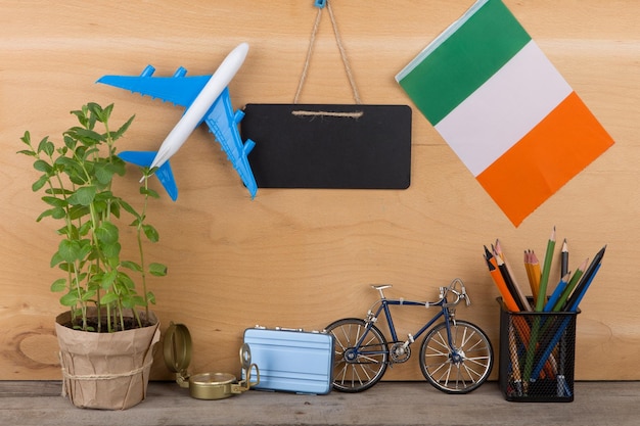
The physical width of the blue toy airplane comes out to 0.19 meters.
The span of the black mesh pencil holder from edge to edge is 0.08 meters.
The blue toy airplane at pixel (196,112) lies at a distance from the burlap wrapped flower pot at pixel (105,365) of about 0.27 meters.
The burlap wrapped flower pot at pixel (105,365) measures 0.09 meters across.
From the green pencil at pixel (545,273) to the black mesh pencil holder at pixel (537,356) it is 0.09 meters.
